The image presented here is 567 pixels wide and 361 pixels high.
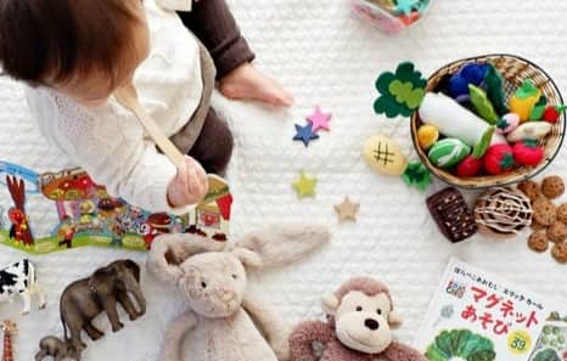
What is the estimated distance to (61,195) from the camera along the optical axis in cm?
98

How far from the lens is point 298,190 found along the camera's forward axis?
106 cm

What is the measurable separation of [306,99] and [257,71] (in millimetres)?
79

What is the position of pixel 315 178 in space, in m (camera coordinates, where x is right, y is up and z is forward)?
(0.04, 0.00, 1.07)

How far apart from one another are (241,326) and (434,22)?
50 cm

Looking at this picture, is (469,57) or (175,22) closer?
(175,22)

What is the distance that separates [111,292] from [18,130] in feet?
0.87

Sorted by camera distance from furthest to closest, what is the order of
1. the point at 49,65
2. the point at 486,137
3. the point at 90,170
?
the point at 486,137
the point at 90,170
the point at 49,65

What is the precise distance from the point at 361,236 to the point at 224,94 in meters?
0.27

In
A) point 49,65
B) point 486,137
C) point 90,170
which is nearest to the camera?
point 49,65

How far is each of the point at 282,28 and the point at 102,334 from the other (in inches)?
19.2

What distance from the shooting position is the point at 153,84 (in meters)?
0.85

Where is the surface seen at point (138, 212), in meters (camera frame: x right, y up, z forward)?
(-0.19, -0.04, 1.00)

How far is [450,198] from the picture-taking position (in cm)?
103

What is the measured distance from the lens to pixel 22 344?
1.02 metres

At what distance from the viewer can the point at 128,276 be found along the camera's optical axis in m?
1.00

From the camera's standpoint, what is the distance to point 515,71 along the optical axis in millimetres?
1041

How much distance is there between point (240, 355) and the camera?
0.97 meters

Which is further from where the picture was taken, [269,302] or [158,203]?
[269,302]

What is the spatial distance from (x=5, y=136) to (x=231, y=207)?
0.33 metres

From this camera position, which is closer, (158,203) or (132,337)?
(158,203)

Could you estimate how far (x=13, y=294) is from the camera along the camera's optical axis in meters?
1.01

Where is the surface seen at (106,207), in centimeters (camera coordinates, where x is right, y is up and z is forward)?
(-23, -3, 100)
